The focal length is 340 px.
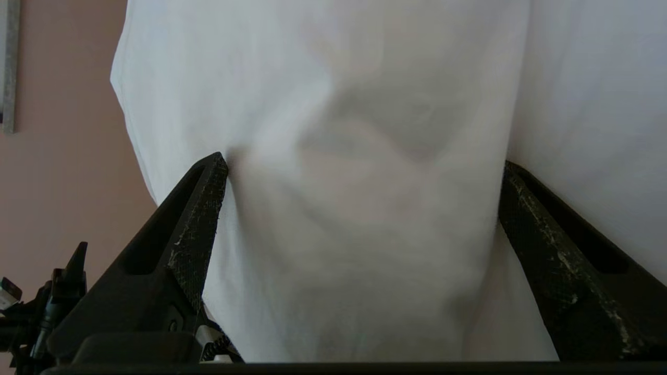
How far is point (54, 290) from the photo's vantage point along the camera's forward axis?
0.489 m

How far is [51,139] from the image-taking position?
0.861 metres

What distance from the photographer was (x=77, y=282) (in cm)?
50.9

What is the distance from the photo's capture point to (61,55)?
813 millimetres

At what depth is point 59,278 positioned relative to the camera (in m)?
0.499

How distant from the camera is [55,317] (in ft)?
1.593

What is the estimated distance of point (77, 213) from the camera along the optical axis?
0.874 meters

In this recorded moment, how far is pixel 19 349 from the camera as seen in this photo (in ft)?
1.600
